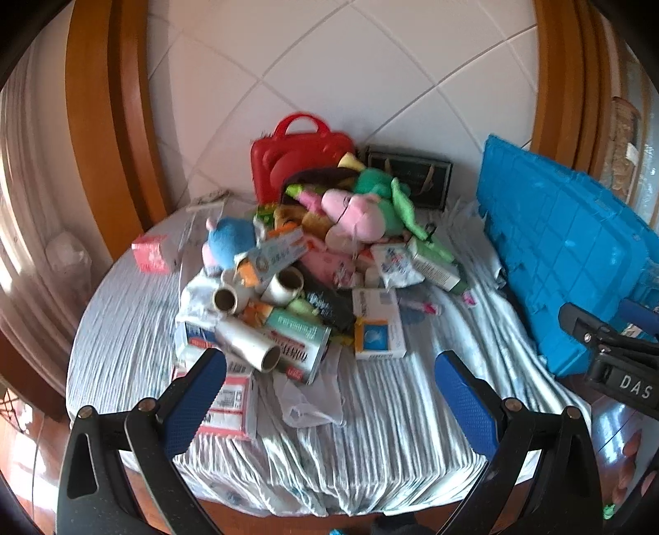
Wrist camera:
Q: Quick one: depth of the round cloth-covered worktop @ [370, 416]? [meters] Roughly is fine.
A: I'd say 0.32 m.
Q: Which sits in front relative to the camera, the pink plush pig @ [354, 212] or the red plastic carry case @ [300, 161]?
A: the pink plush pig
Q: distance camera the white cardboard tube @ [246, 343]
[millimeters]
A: Close to 338 mm.
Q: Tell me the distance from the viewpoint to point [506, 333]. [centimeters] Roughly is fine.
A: 38 cm, roughly.
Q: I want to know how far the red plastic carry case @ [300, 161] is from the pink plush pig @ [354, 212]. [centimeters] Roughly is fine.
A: It comes to 28 cm.
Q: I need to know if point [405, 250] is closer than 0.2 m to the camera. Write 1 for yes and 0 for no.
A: 0
